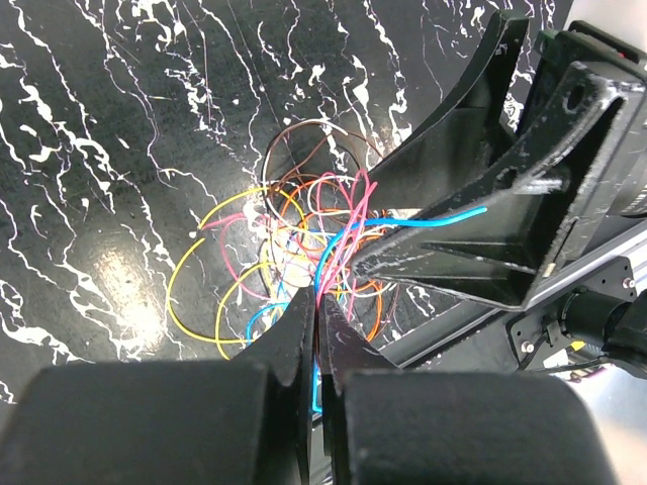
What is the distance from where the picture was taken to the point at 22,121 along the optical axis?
30.9cm

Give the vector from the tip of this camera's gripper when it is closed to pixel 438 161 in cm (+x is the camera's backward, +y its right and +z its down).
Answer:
(-6.0, 6.2, -6.5)

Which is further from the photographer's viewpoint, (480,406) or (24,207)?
(24,207)

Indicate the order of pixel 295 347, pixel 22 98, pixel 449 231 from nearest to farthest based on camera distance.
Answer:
pixel 295 347, pixel 449 231, pixel 22 98

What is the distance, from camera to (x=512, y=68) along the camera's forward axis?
180 millimetres

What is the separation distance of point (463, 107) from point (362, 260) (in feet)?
0.296

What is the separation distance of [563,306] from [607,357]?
2.90 inches

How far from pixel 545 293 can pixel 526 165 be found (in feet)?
1.352

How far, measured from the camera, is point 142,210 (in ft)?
1.125

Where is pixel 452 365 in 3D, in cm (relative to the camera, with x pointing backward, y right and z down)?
(-46.0, 14.9, 14.0)

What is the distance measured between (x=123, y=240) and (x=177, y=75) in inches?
5.93

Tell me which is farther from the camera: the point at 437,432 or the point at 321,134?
the point at 321,134

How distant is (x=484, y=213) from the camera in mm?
157

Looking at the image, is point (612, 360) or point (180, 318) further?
point (612, 360)

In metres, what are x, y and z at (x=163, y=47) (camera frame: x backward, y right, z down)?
(-0.330, -0.137, -0.168)

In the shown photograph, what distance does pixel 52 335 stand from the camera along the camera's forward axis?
0.336 meters

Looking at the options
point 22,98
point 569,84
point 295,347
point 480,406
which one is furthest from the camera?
point 22,98

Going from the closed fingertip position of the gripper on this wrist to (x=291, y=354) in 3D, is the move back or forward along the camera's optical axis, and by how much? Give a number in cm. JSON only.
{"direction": "back", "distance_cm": 6.7}

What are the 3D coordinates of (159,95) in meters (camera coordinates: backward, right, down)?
(-0.334, -0.142, -0.129)

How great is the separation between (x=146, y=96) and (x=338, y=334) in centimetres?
31.7

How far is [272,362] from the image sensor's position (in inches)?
3.04

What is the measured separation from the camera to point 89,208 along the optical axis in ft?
1.085

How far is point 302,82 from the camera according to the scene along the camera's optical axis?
36.7 centimetres

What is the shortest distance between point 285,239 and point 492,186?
256 mm

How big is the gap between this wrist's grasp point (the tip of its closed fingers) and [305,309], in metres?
0.033

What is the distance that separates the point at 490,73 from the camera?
181 millimetres

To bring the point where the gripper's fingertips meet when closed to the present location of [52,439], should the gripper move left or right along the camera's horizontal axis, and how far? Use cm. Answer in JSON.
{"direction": "left", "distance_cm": 1.9}
